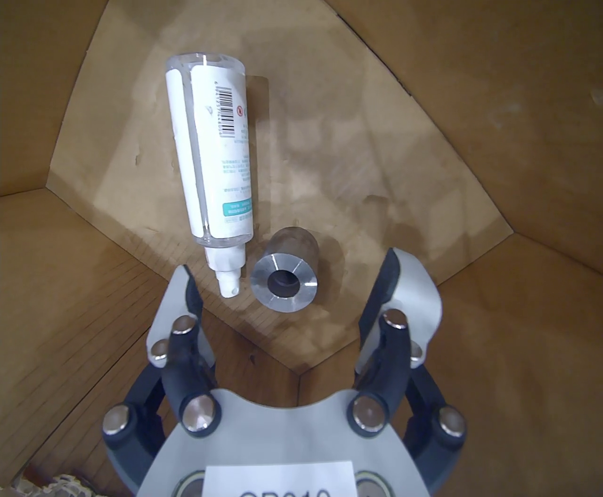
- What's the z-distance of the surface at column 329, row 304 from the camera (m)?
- 0.191m
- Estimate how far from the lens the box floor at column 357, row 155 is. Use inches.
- 5.5in
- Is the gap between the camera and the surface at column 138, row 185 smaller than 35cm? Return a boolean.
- true
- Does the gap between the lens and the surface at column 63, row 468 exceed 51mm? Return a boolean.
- true
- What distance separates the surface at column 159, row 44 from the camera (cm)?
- 12.4cm
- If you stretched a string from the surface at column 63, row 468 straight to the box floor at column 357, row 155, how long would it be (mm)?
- 221mm
